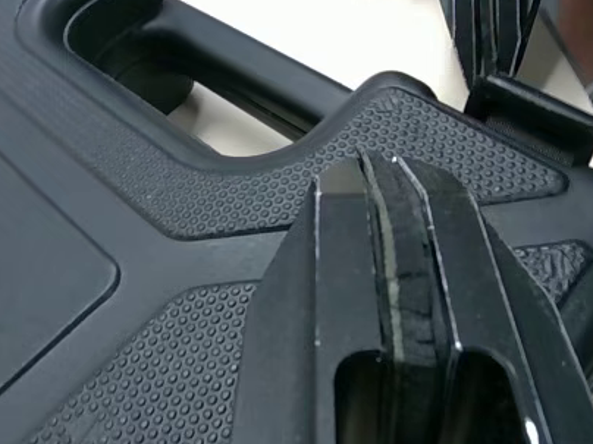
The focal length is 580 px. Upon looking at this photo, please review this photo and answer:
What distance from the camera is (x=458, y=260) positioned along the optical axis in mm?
63

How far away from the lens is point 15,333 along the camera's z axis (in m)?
0.107

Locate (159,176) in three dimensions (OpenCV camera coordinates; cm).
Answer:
(-2.8, -0.9, 12.3)

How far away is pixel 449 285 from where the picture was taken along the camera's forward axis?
60 mm

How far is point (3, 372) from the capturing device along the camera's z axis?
103mm

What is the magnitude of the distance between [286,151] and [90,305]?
0.048 m

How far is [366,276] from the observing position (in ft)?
0.207

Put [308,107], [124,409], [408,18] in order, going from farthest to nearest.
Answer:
[408,18], [308,107], [124,409]

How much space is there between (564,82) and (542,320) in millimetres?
149

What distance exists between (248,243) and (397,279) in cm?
4.6

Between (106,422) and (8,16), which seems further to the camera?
(8,16)

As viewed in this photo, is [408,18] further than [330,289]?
Yes

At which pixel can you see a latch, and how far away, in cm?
(535,113), 13.6 cm

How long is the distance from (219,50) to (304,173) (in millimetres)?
73

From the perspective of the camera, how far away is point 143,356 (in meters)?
0.095

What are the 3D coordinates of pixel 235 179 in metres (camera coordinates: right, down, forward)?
(-0.012, -0.009, 0.118)

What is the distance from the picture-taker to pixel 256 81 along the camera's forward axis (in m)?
0.165

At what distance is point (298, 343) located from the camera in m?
0.059
